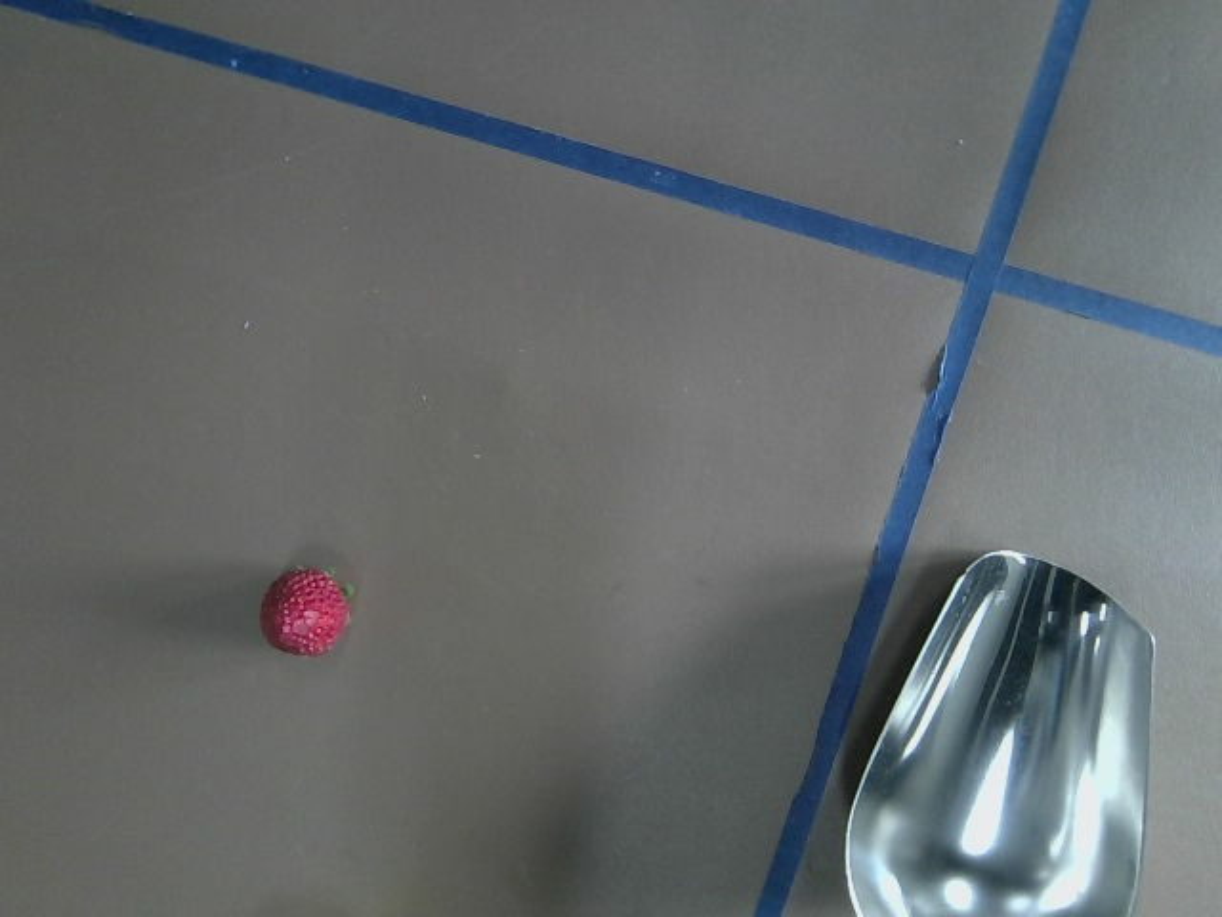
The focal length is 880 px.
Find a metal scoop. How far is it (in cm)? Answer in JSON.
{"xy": [999, 807], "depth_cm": 30.4}
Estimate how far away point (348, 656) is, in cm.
34.2
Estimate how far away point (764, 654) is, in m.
0.330
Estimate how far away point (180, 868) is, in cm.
35.2
